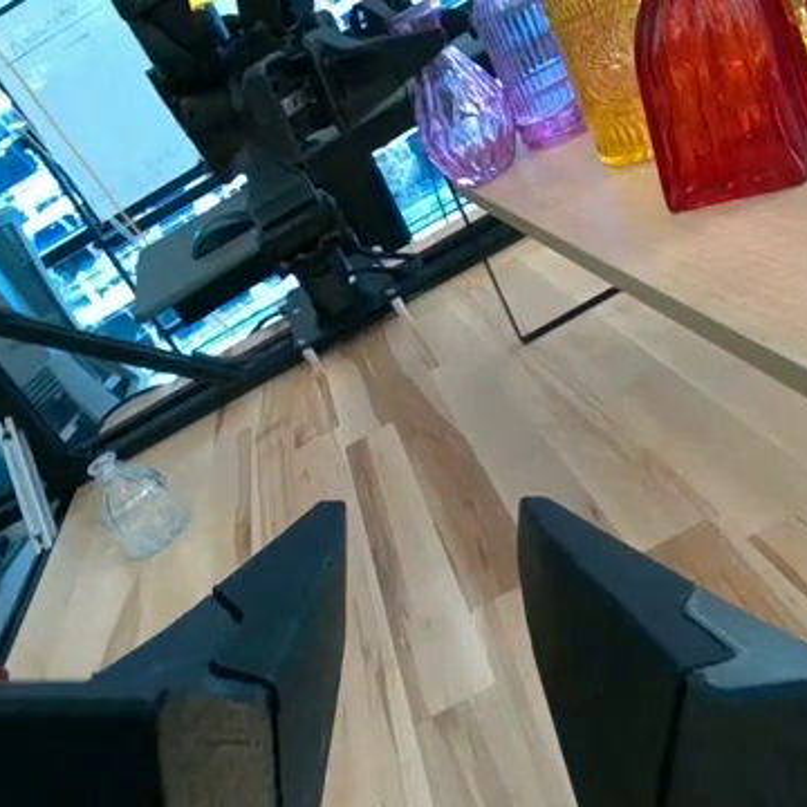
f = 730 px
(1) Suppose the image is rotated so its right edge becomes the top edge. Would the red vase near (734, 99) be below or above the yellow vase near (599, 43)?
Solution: Above.
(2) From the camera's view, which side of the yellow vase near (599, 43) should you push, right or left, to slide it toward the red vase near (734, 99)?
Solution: Left.
